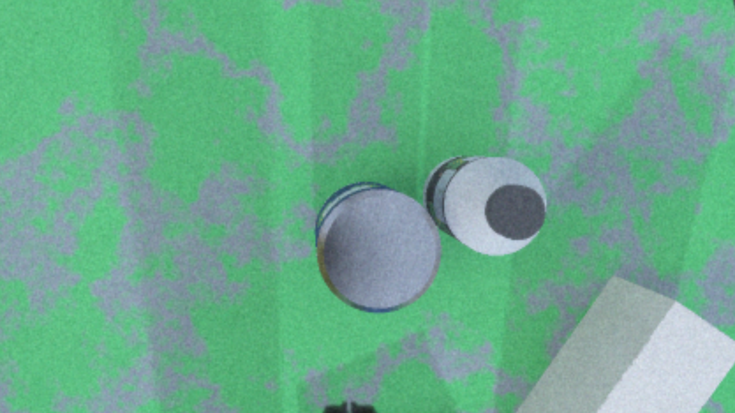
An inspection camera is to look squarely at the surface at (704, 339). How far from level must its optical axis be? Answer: about 90°
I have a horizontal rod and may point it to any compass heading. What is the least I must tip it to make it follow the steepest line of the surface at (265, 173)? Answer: about 0°
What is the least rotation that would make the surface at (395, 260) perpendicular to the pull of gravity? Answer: about 0°
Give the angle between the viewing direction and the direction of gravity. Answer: about 7°
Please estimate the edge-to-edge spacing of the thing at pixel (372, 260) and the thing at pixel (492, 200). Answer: about 0.01 metres
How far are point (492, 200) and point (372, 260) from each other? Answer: about 0.08 metres
